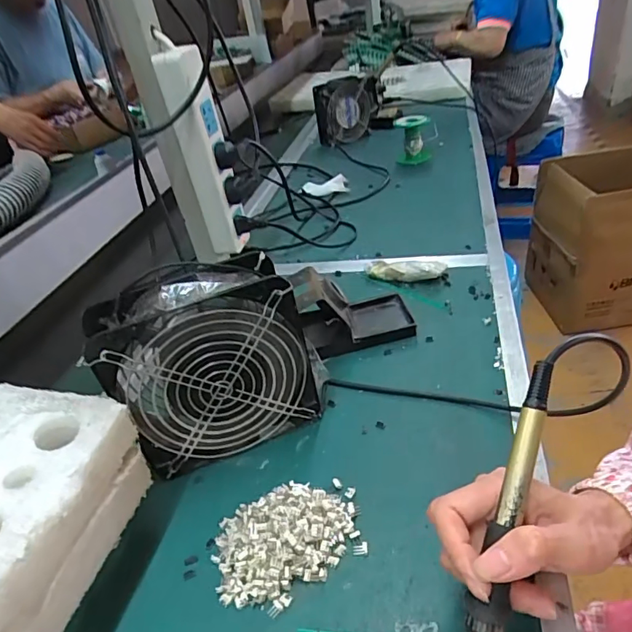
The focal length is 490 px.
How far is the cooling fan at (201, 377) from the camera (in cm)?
39.9
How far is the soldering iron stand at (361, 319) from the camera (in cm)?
51.7
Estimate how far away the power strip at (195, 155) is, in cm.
58.3
